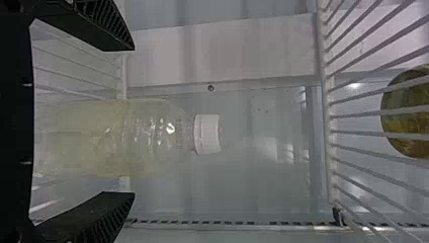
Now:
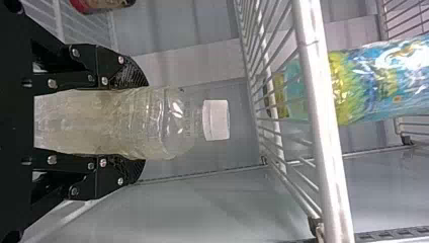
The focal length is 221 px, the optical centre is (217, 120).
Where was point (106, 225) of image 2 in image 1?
out of view
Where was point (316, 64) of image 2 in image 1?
out of view
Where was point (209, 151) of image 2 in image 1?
[244, 184]
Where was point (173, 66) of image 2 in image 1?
[203, 49]
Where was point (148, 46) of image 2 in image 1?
[169, 18]
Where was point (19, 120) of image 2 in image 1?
on the gripper
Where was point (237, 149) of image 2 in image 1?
[288, 186]
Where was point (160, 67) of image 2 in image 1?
[184, 49]
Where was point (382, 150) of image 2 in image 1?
out of view
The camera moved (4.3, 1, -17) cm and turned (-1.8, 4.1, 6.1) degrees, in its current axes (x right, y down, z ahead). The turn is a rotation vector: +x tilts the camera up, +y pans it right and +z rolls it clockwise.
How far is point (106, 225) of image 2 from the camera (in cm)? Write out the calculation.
Match in image 1: out of view, so can't triangulate
Estimated depth ≈ 27.4 cm
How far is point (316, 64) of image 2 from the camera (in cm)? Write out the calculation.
Match in image 1: out of view, so can't triangulate
Estimated depth ≈ 12.9 cm
